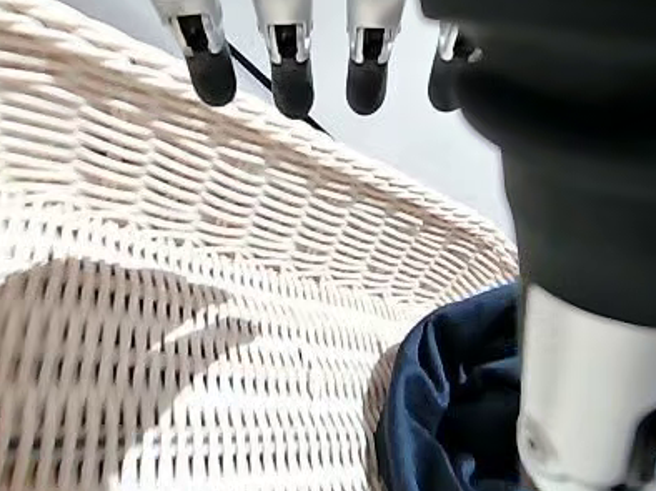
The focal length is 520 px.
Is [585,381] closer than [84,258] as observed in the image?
Yes

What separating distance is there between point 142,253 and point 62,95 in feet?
0.21

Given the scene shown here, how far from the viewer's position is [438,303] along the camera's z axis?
328mm

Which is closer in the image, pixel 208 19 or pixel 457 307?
pixel 208 19

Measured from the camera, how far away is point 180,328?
0.20m

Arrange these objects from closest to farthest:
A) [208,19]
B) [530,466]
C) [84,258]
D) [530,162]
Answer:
[530,162] < [530,466] < [208,19] < [84,258]

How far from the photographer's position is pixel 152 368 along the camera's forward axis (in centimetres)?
18.1

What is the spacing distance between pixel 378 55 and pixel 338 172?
9.3 centimetres

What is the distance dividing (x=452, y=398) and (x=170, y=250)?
5.60 inches

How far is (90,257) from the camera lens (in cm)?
18.9

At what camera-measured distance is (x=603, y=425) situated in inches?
2.80

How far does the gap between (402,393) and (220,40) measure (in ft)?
0.51

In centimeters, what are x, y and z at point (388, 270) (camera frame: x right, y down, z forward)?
(3.4, 1.4, 29.8)

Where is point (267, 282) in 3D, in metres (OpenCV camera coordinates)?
(-0.030, 0.018, 0.250)

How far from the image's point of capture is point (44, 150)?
18.7 cm

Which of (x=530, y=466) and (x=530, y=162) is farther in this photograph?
(x=530, y=466)

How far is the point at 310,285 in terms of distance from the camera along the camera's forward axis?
0.886ft

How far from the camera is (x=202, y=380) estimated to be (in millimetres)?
191

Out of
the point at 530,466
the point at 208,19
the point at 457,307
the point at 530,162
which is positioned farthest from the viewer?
the point at 457,307

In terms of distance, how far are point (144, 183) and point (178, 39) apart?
0.300 ft

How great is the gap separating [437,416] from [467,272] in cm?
12.0

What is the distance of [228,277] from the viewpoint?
235mm

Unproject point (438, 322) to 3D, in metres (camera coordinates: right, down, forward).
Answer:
(0.053, 0.037, 0.253)
